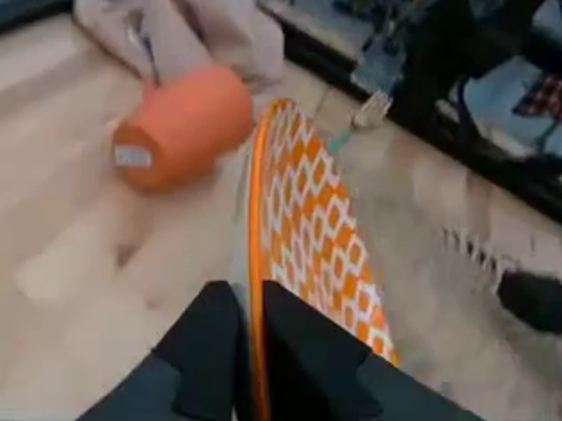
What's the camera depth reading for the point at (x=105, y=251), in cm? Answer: 37.5 cm
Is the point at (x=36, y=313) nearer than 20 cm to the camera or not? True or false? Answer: false
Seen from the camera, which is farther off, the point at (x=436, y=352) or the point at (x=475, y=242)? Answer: the point at (x=475, y=242)
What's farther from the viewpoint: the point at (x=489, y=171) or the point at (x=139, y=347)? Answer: the point at (x=489, y=171)
